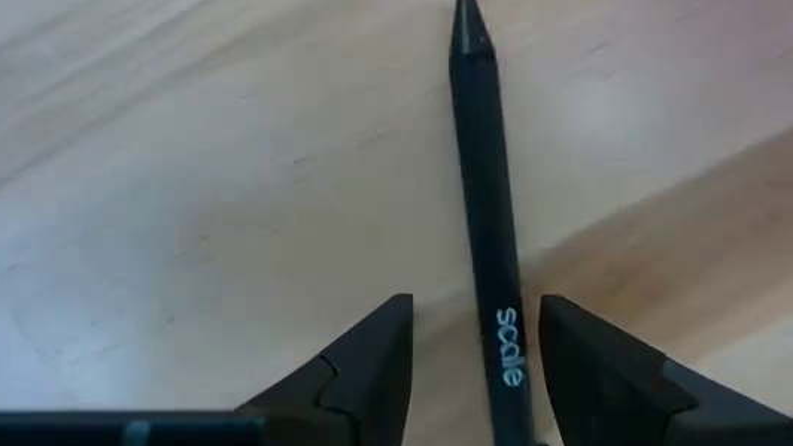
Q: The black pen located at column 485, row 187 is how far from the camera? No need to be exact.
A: About 10 centimetres.
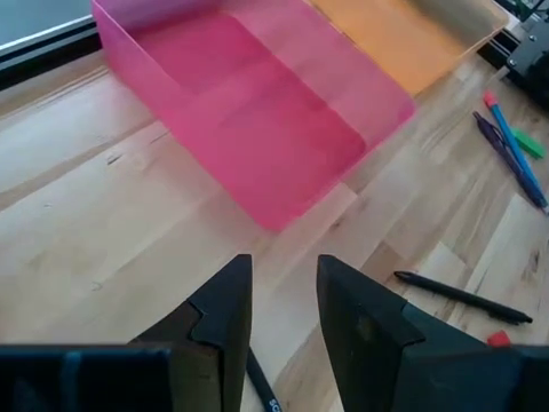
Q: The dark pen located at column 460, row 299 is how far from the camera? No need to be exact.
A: About 34 centimetres.
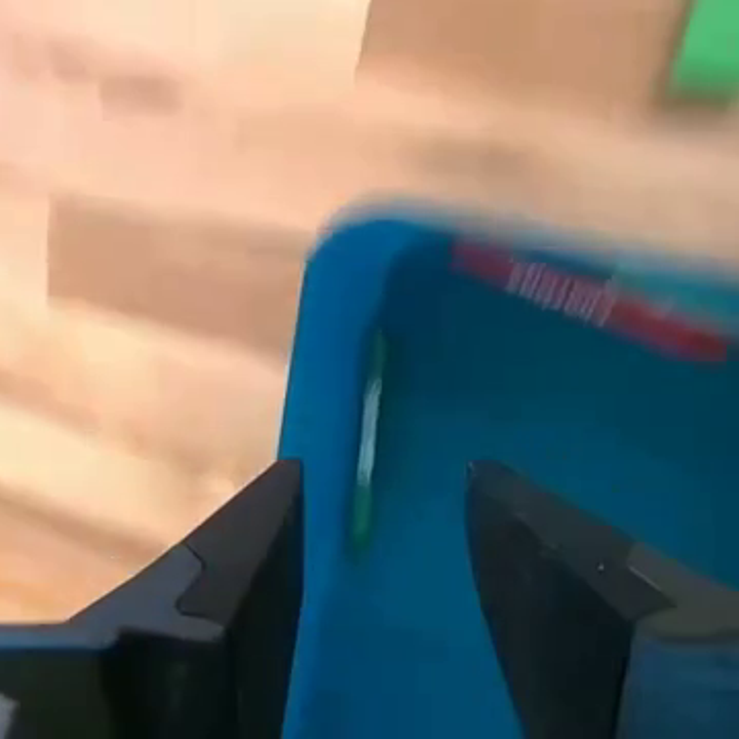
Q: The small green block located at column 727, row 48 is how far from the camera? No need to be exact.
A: About 18 centimetres.
